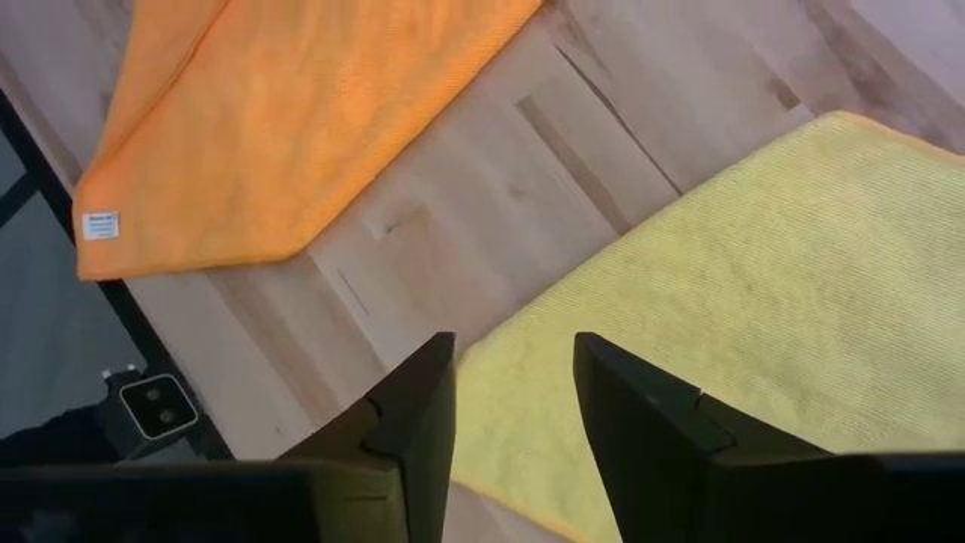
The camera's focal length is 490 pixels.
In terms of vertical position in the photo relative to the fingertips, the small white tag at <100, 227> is further up.
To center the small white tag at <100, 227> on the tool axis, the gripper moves 12 in left and 2 in down.
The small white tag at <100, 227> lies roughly 17 in from the fingertips.
